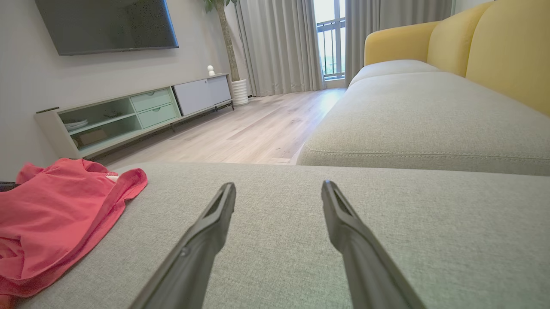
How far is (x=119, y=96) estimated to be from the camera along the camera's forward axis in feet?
5.514

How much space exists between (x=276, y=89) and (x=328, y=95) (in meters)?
1.178

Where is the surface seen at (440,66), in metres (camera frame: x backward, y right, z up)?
(-1.457, 1.169, 0.750)

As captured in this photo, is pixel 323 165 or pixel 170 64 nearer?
pixel 323 165

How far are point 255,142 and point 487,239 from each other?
1.517m

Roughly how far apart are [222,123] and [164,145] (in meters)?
0.663

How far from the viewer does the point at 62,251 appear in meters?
0.203

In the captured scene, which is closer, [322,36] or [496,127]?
[496,127]

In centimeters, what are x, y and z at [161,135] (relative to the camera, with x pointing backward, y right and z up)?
(-233.1, -126.1, 40.0)

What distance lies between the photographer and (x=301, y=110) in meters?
2.318

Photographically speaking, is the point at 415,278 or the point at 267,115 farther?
the point at 267,115

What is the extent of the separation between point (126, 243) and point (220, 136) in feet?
5.867

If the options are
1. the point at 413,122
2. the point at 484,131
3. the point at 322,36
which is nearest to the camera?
the point at 484,131

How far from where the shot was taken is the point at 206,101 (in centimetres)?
251.5

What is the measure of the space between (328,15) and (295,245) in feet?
12.364

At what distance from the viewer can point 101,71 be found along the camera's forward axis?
1.840m

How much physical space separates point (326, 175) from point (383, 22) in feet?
10.993

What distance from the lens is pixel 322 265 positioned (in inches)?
6.13

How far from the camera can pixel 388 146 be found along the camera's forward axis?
1.396ft

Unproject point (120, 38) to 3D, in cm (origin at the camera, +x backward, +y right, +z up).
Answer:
(-187.5, -141.9, 122.3)

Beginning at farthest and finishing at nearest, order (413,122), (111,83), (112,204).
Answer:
(111,83), (413,122), (112,204)

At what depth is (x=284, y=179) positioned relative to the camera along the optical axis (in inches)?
11.71

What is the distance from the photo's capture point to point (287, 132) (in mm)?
1703
